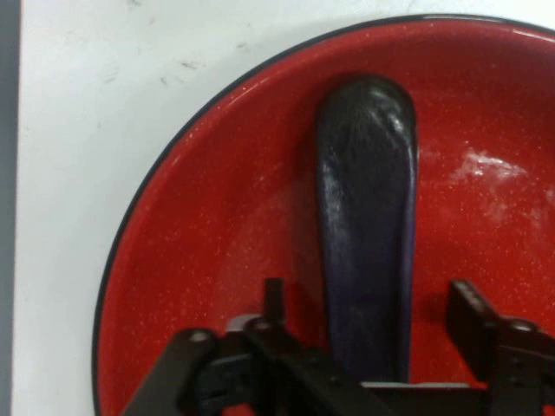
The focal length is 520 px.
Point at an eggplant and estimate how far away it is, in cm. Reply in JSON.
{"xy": [366, 225], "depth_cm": 19.2}
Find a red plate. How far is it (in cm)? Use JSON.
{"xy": [218, 209], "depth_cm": 22.7}
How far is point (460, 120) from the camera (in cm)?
21.6
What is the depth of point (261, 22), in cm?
23.6
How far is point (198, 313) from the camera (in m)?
0.23
